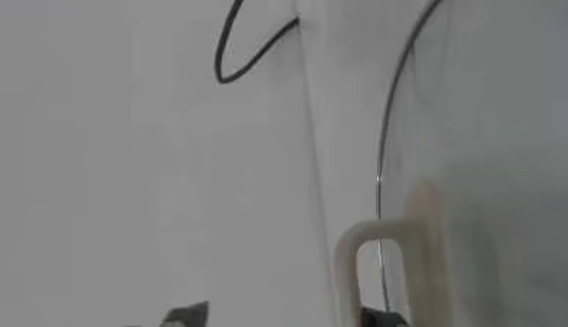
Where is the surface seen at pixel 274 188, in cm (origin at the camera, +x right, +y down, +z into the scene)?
(-1.3, 3.1, 57.6)

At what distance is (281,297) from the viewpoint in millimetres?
555

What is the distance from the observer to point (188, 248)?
554 millimetres

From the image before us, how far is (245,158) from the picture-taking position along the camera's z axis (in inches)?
22.78

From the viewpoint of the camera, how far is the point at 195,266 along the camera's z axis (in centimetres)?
55.1

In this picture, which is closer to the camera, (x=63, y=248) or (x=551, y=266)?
(x=551, y=266)

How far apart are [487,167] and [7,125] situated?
21.16 inches

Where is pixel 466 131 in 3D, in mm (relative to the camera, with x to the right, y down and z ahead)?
(81, -14, 215)

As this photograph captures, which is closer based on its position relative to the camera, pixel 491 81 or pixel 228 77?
pixel 491 81

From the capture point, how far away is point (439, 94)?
0.240m

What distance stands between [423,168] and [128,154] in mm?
398

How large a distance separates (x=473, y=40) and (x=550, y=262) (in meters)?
0.095

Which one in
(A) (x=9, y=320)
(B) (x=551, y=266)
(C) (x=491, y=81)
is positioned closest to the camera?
(B) (x=551, y=266)

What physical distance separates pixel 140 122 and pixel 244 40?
0.544 feet

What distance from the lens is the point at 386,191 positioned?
0.325 meters

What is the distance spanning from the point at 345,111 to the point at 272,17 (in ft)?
0.770

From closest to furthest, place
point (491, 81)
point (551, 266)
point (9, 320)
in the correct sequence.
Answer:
point (551, 266), point (491, 81), point (9, 320)

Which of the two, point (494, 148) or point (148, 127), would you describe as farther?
point (148, 127)

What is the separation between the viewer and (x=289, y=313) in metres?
0.553

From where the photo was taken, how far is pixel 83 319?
20.65 inches

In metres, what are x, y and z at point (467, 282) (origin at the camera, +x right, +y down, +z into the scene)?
(0.092, 0.060, 0.235)

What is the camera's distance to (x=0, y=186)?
0.532 metres

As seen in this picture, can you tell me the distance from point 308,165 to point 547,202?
42.8cm
